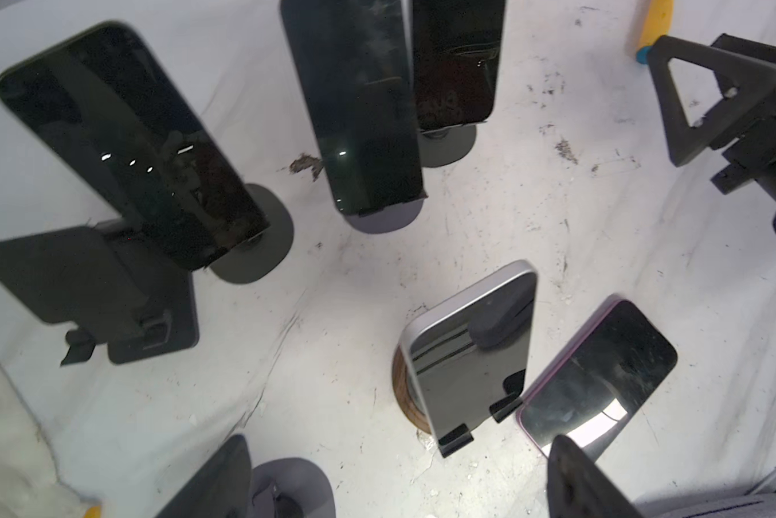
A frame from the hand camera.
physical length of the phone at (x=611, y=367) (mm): 145
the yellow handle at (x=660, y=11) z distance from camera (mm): 401
